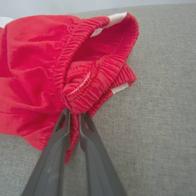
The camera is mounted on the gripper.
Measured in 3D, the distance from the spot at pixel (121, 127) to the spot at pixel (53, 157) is 2.2 in.
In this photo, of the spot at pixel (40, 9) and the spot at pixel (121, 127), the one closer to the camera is the spot at pixel (121, 127).
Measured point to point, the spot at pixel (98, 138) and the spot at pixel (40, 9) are 18.2 in apart.
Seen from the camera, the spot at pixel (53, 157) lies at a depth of 2.4 in.
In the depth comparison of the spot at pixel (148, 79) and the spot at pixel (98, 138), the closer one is the spot at pixel (98, 138).
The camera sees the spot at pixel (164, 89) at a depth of 4.6 in.
